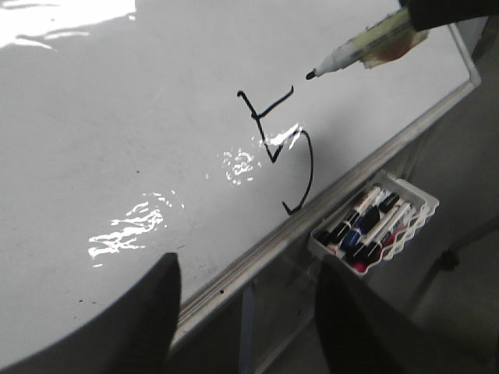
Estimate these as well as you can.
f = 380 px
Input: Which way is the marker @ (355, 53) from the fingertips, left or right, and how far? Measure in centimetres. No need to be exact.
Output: right by 7 centimetres
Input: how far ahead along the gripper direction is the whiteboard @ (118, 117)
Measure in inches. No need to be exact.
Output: 7 inches
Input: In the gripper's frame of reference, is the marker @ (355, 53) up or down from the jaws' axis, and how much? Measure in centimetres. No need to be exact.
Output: up by 5 centimetres
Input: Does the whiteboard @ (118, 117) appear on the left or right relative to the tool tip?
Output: left
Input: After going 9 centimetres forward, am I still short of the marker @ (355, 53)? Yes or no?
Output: yes
